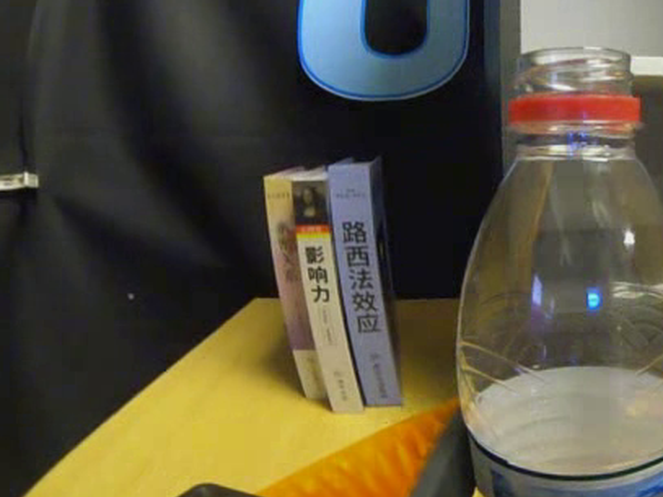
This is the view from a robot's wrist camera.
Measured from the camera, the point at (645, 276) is 4 in away.
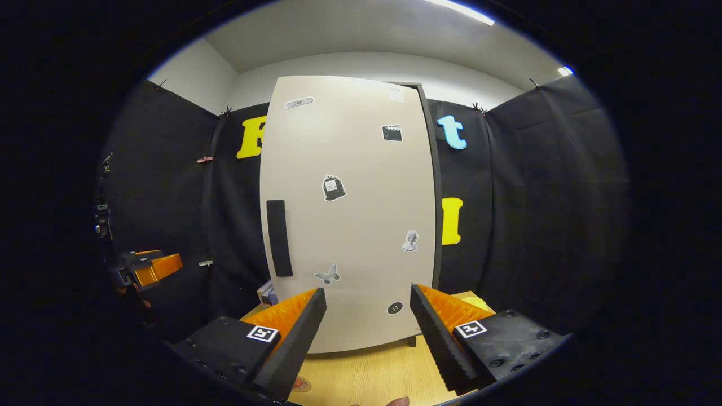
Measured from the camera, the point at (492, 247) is 16 in away.
